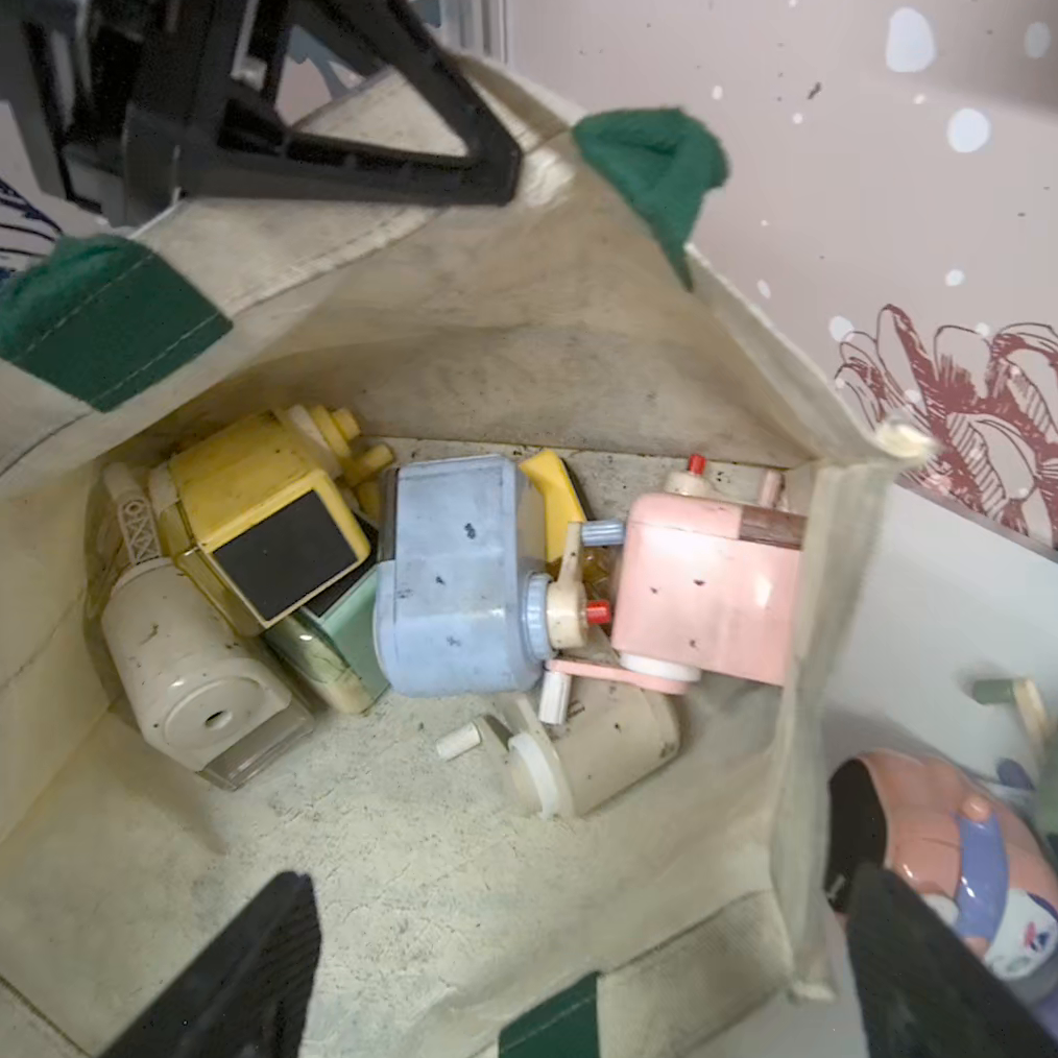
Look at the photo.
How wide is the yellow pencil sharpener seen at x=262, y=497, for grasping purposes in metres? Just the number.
0.088
